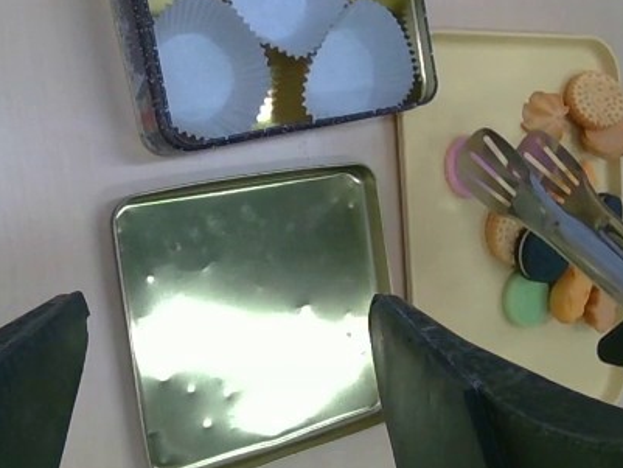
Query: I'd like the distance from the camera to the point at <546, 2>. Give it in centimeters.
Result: 48.6 cm.
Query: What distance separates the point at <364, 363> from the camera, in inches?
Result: 16.4 in.
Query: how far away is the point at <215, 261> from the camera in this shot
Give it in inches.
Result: 14.2 in.
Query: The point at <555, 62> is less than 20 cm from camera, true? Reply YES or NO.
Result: NO.
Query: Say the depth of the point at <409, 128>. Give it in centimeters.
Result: 42.4 cm.
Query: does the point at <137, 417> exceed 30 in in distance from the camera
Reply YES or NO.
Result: NO.
